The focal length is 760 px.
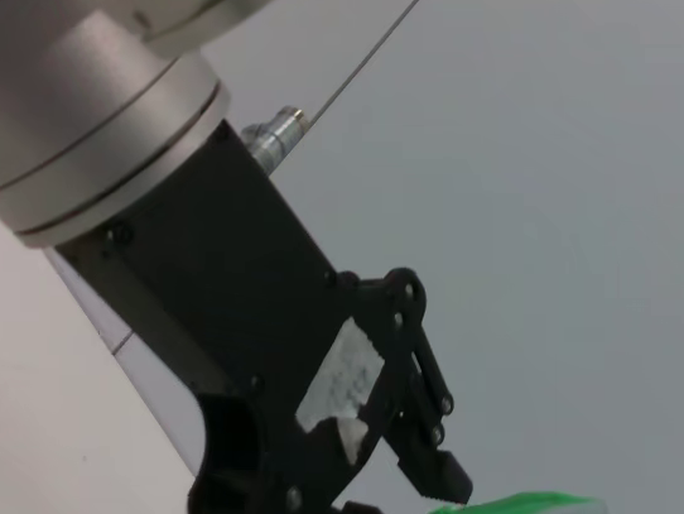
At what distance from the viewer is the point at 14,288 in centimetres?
55.8

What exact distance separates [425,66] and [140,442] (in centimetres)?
31.9

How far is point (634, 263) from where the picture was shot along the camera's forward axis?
0.436m

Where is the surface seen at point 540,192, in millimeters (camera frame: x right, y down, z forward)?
(123, -40, 470)

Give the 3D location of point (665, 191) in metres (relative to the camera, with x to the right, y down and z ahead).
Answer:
(0.186, -0.038, 0.435)

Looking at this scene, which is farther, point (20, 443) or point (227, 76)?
point (227, 76)

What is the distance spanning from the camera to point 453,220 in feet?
1.617

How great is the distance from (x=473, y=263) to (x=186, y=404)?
0.235m

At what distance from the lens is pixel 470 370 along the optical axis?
470 millimetres

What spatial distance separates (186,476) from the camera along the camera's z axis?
527mm

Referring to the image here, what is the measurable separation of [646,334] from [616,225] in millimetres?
65

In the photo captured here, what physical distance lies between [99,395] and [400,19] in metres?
0.332

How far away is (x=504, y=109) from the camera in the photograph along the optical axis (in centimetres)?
49.1

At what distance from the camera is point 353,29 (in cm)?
55.4

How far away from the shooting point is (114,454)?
488 millimetres

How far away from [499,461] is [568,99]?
0.226 metres

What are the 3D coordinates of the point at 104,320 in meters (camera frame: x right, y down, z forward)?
(-0.183, 0.049, 0.599)

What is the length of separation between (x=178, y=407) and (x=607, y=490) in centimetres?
30.0

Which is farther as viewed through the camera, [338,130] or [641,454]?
[338,130]

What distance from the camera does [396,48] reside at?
538 mm
